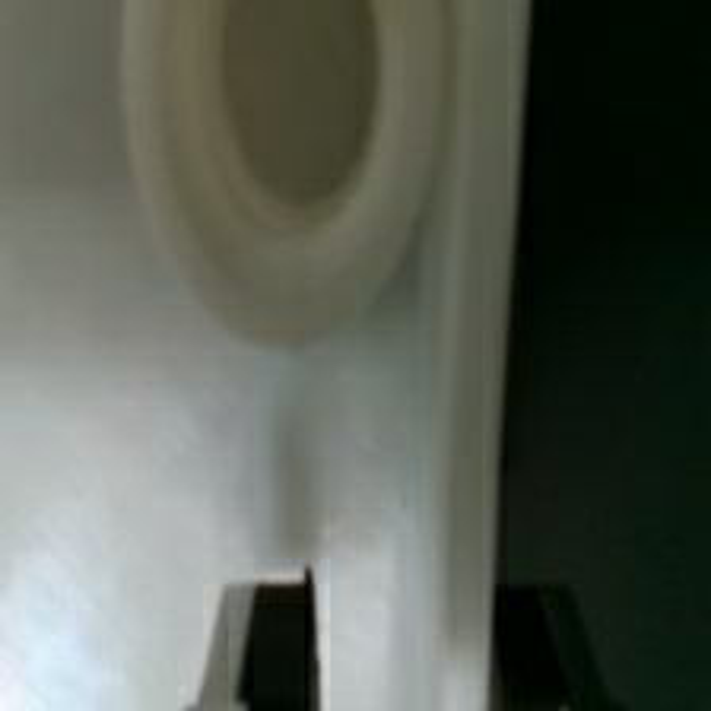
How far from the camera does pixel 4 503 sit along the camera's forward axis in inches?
4.37

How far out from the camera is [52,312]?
10.3 centimetres

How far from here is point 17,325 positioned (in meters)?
0.10

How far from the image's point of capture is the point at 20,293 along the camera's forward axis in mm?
103

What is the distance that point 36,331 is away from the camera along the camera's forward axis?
0.10 meters

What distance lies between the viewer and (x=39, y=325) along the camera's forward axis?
0.10 meters

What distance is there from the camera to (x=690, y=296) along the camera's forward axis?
0.339ft
